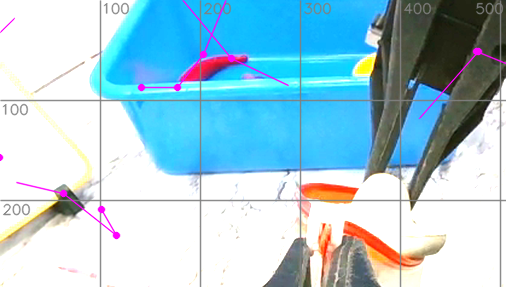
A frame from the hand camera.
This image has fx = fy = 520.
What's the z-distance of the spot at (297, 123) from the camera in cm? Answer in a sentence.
The spot at (297, 123) is at a depth of 51.7 cm.
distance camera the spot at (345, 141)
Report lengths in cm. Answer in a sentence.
The camera's distance to the spot at (345, 141) comes out to 53.2 cm.
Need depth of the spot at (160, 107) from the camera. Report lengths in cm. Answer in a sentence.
The camera sees the spot at (160, 107) at a depth of 51.7 cm.
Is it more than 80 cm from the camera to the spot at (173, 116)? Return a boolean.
False
